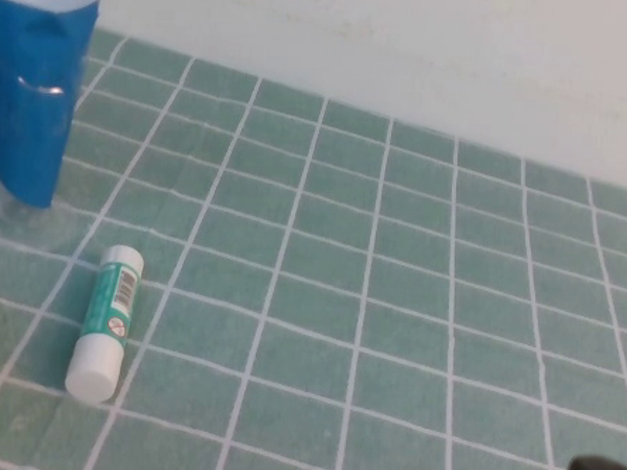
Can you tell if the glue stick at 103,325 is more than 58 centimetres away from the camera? no
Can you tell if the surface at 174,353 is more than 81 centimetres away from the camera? no
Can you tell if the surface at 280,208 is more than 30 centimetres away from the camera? yes
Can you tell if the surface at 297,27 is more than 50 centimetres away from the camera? yes
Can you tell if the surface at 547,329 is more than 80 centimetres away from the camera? no
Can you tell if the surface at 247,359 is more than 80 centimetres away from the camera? no
